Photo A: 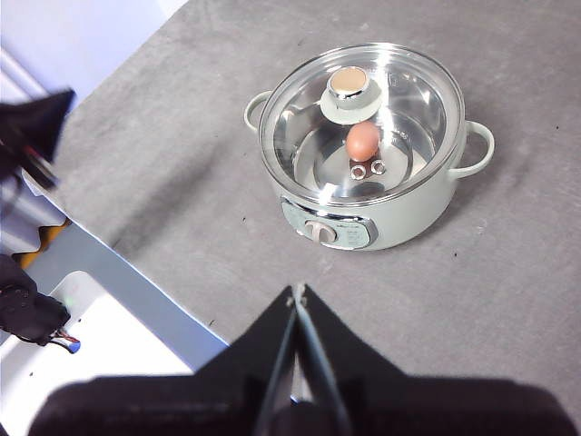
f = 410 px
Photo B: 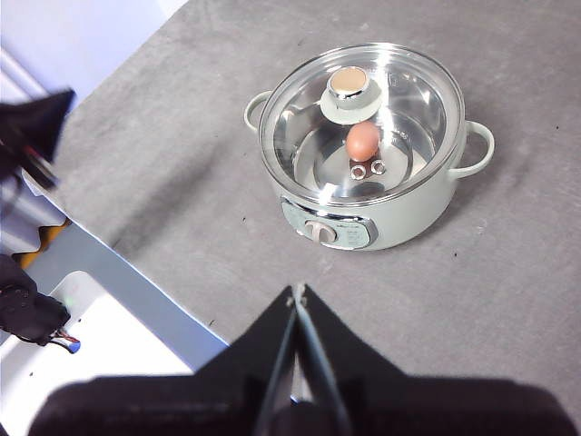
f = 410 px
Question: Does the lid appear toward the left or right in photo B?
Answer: Right.

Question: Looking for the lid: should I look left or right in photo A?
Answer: Right.

